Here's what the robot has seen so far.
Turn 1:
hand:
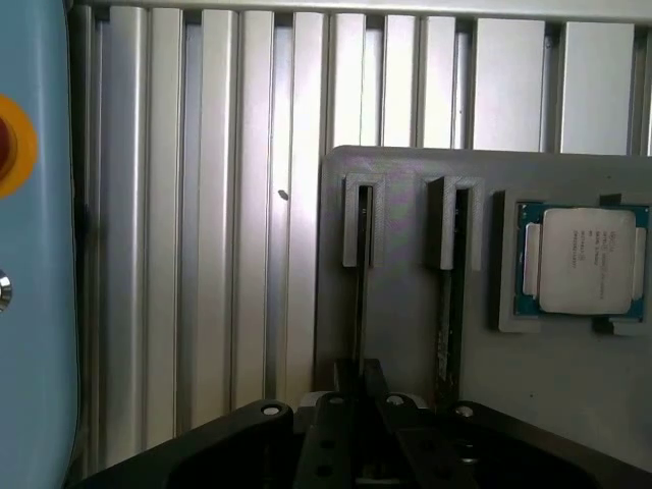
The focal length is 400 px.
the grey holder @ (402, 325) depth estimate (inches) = 6.8
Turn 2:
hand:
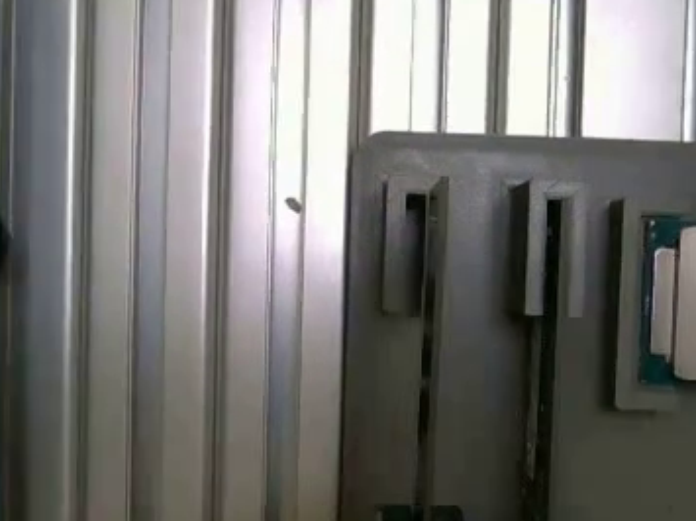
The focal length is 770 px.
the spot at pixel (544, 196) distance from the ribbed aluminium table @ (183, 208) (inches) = 4.0
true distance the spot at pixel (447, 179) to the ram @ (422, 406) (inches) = 2.6
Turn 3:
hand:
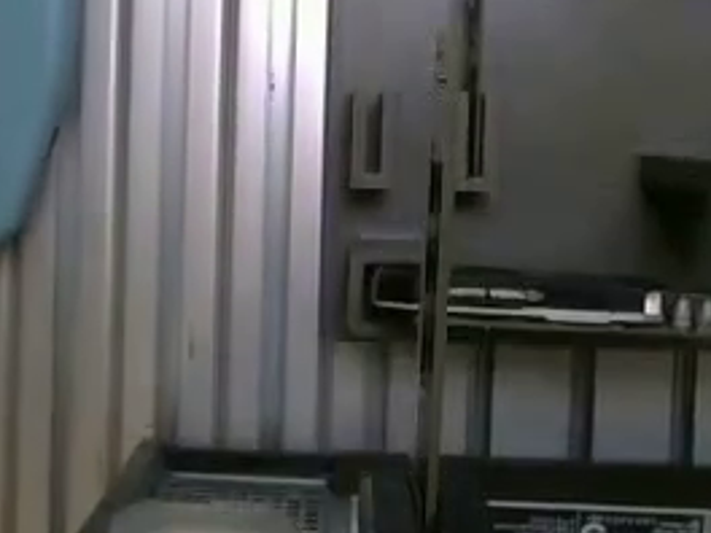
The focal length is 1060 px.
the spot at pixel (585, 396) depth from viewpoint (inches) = 16.2
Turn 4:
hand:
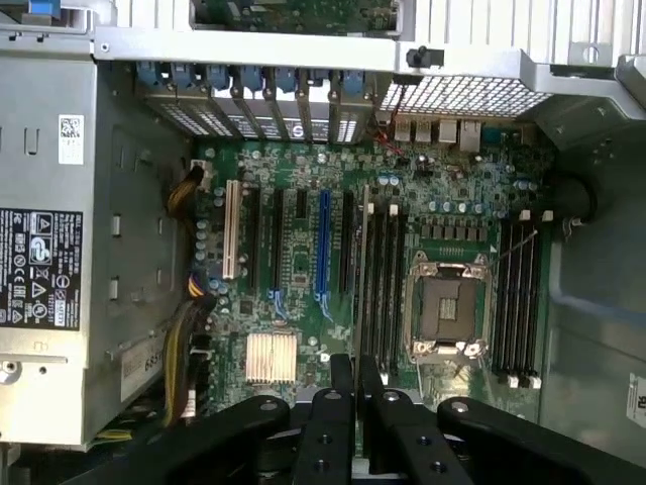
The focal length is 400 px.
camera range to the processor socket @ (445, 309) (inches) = 14.1
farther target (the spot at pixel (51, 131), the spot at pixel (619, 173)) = spot at pixel (619, 173)
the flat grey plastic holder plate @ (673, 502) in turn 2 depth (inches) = 8.6
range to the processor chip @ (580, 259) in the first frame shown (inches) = 6.2
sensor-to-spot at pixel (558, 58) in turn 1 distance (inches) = 7.0
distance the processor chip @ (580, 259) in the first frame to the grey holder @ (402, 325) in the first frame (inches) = 3.0
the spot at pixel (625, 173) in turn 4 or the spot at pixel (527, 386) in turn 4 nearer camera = spot at pixel (625, 173) in turn 4
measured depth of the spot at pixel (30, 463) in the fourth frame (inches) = 10.1
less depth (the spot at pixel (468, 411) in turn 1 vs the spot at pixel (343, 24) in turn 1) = spot at pixel (468, 411) in turn 1
